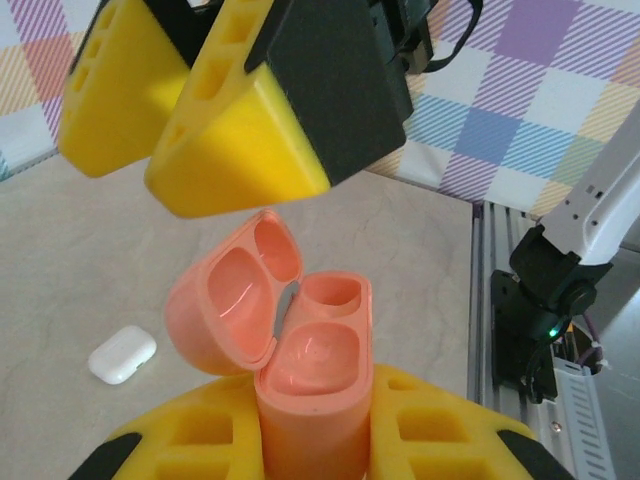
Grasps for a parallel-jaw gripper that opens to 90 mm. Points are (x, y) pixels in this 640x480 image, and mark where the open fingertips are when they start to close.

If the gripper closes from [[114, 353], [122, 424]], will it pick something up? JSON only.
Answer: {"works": false, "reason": "finger_hits_object"}

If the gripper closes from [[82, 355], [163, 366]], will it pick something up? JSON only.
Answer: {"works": true}

